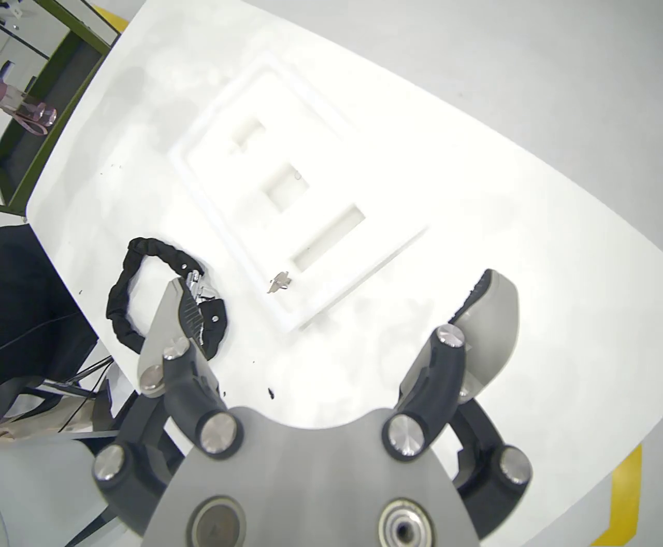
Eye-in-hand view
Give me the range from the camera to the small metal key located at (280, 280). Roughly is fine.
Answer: 0.29 m
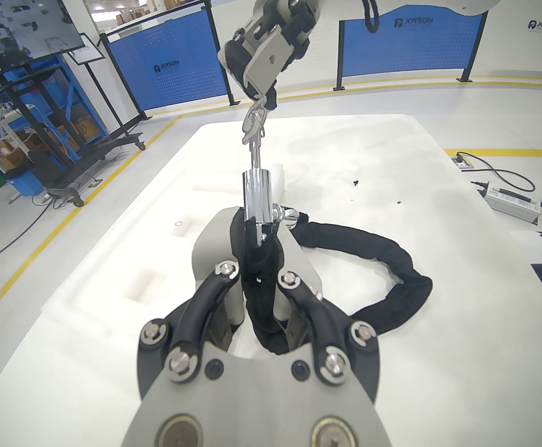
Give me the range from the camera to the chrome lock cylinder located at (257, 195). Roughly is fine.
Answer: 0.13 m
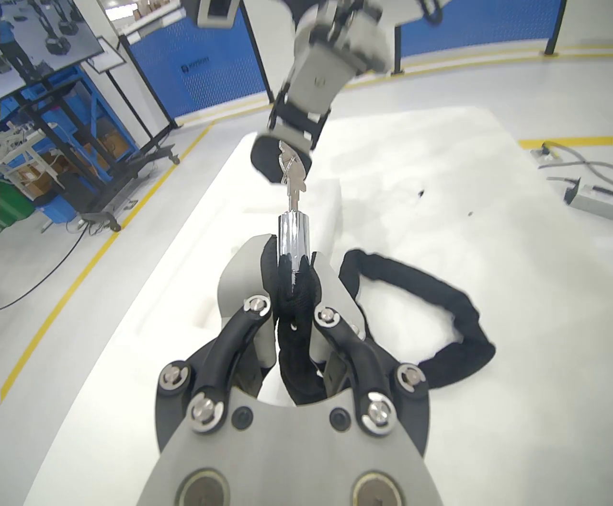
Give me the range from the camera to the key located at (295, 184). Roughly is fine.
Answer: 0.14 m
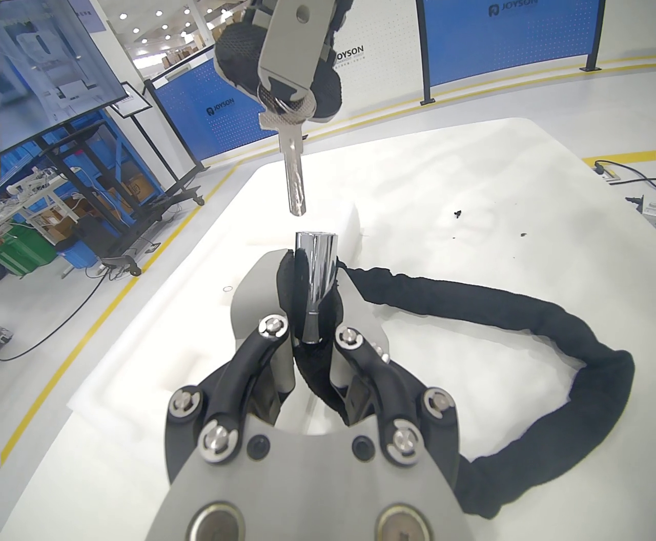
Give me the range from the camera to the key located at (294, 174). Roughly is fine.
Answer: 0.11 m
